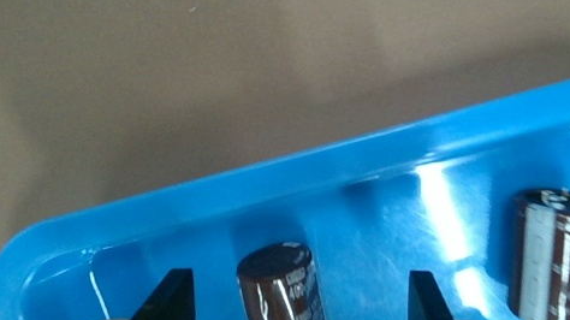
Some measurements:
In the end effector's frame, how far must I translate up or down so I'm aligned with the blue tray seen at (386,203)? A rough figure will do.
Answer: The up/down offset of the blue tray seen at (386,203) from the tool axis, in the end effector's frame, is 0.03 m up.
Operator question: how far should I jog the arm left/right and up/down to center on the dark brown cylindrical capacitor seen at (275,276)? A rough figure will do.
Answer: Correction is 0.01 m to the left and 0.01 m up.
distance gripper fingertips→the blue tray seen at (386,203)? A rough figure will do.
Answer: It's 0.05 m.
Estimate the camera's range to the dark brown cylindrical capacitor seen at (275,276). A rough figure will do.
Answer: Roughly 0.17 m.
